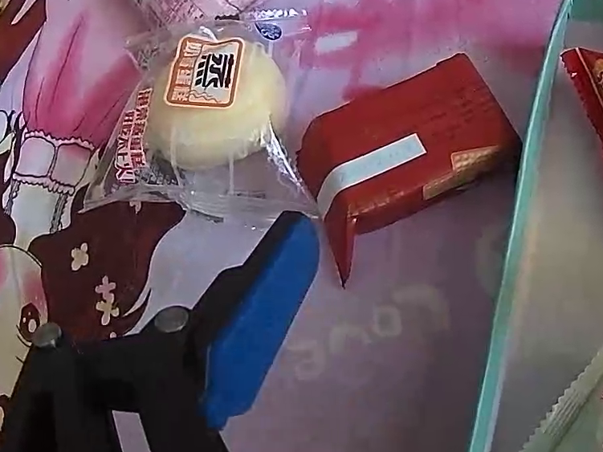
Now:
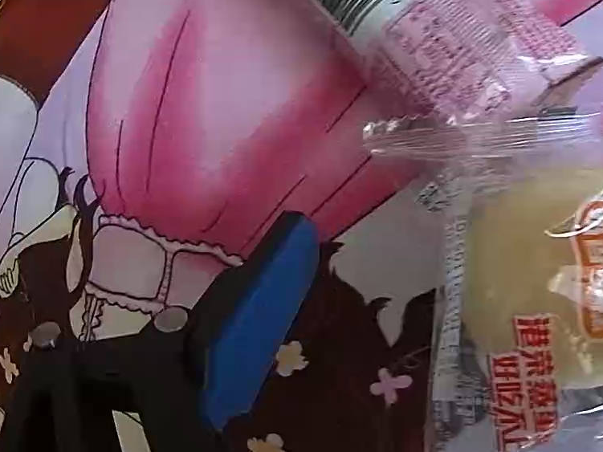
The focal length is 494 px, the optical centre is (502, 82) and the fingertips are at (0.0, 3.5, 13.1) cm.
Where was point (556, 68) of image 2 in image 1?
out of view
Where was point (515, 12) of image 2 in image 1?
out of view
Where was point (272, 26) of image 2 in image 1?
[121, 17]
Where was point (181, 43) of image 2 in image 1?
[77, 34]
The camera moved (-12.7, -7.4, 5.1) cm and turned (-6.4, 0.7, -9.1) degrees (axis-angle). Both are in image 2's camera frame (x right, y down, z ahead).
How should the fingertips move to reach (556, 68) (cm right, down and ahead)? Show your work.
Same point in image 1: out of view, so can't triangulate
Estimated depth ≈ 13.7 cm
Right of the camera = (x - centre x) * depth / focal length = (556 - 502) * 13.7 / 494 = 1.5 cm
Down from the camera = (y - centre y) * depth / focal length = (68 - 82) * 13.7 / 494 = -0.4 cm
Offset = (right, down, depth) - fingertips = (1.5, -0.4, 13.7) - (0.0, 3.5, 13.1) = (1.5, -3.9, 0.6) cm
Between the fingers? no
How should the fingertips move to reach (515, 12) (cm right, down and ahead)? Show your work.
Same point in image 1: out of view, so can't triangulate
Estimated depth ≈ 13.6 cm
Right of the camera = (x - centre x) * depth / focal length = (515 - 502) * 13.6 / 494 = 0.4 cm
Down from the camera = (y - centre y) * depth / focal length = (12 - 82) * 13.6 / 494 = -1.9 cm
Offset = (right, down, depth) - fingertips = (0.4, -1.9, 13.6) - (0.0, 3.5, 13.1) = (0.4, -5.4, 0.5) cm
Between the fingers? no
